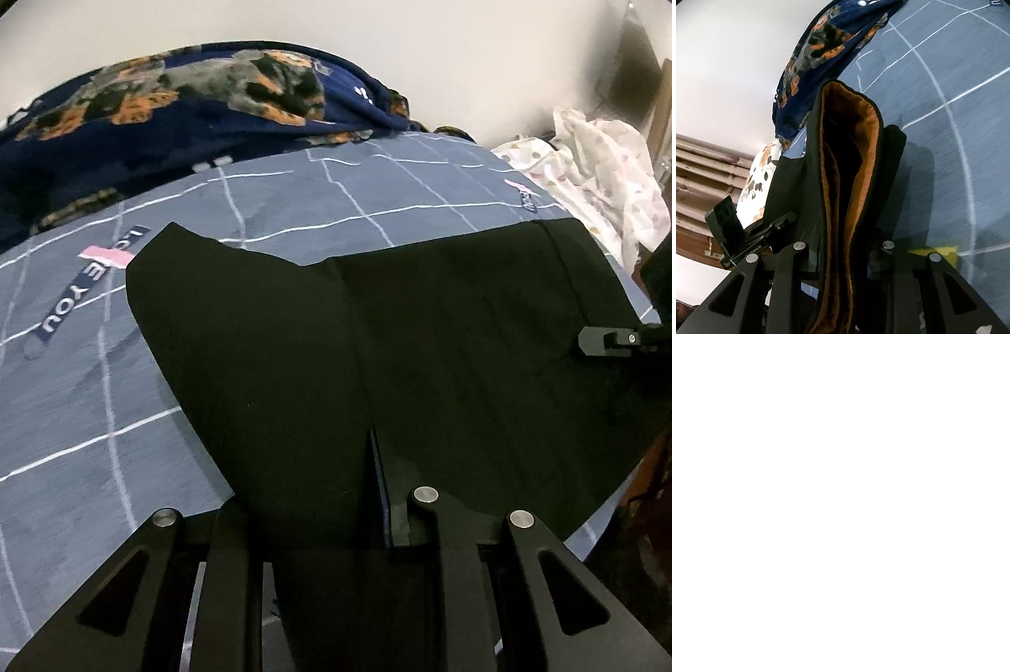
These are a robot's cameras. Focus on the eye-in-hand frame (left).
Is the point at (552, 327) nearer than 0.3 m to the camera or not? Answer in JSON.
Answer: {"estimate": true}
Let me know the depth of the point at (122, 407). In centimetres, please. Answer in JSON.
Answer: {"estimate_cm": 15.6}
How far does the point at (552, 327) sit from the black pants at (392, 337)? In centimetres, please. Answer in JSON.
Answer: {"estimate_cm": 10.5}
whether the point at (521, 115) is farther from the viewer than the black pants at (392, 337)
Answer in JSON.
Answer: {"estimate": true}
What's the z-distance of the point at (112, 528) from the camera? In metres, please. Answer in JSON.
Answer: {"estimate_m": 0.114}
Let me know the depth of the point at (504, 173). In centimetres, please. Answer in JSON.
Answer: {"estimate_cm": 47.9}
